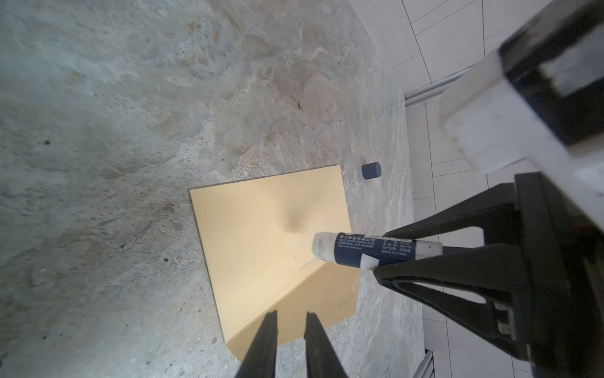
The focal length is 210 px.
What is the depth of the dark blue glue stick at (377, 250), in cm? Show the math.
Physical span ≈ 2.0 cm
Opposite edges: (376, 266), (379, 237)
Span in the image = √((379 − 376)² + (266 − 237)²) = 29 px
Depth = focal length × physical span ÷ span in the image = 210 × 2.0 ÷ 29 = 14.5 cm
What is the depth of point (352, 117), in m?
0.366
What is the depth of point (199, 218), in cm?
15.4
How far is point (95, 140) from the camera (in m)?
0.117
